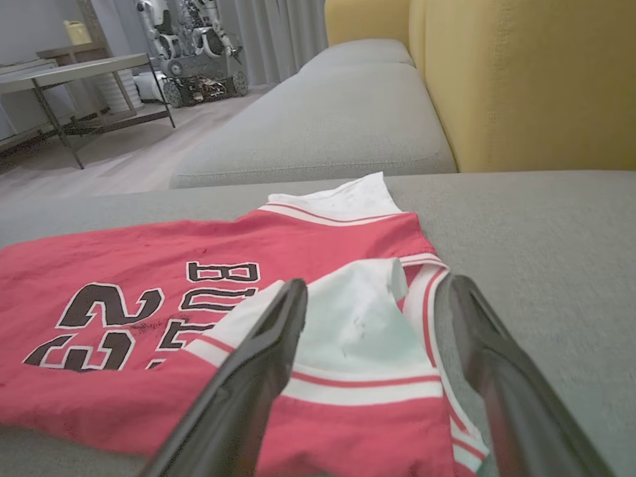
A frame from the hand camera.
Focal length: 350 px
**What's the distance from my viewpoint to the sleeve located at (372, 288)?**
approx. 20.6 centimeters

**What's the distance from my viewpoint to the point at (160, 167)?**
approx. 190.6 centimeters

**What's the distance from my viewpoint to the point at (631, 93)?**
approx. 43.2 centimeters

